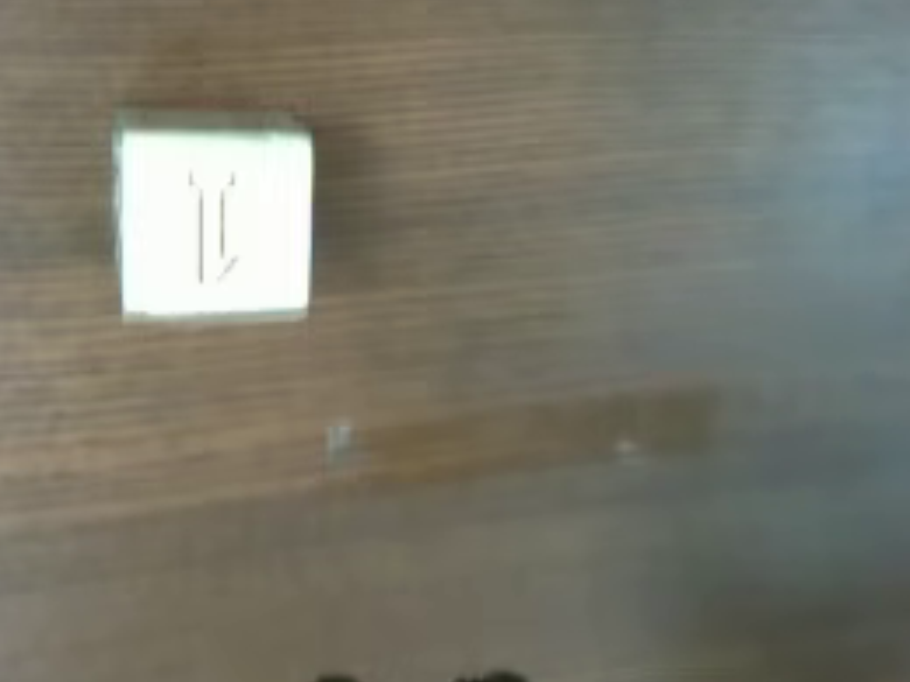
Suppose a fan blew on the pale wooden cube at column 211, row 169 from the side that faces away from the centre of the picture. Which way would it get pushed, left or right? right
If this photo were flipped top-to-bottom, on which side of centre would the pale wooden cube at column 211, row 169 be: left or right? left
